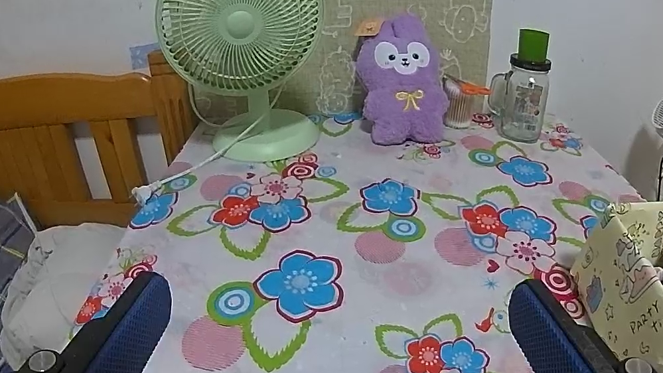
Which is closest to the camera between the flowered table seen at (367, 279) and the small cup? Answer: The nearer one is the flowered table.
will need to grip the purple plush toy, how wide is it Answer: Just about 125 millimeters.
checking depth order, the green lid or the green desk fan nearer the camera? Answer: Closer: the green desk fan
depth of the purple plush toy Answer: That's 622 millimeters.
